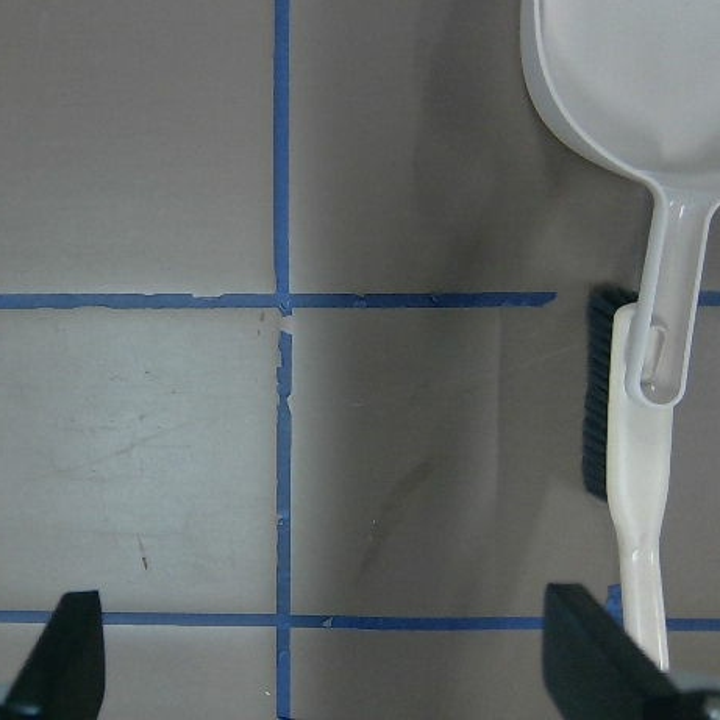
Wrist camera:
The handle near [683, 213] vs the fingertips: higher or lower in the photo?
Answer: Higher.
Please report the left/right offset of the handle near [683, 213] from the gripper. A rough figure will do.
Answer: Right: 9 inches.
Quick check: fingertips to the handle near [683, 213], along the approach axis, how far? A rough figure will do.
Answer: About 11 inches.
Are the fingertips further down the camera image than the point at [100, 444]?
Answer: Yes.
